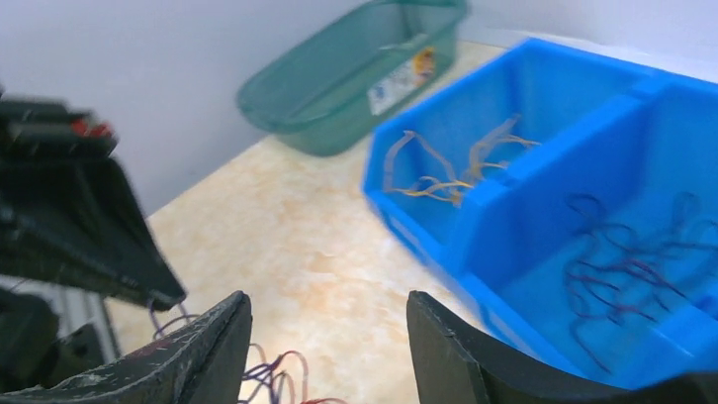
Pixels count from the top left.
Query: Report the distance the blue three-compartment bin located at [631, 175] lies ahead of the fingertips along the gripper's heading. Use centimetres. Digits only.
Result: 21.1
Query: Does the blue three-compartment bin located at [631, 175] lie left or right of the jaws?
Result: right
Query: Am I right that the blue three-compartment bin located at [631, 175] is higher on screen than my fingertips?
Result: yes
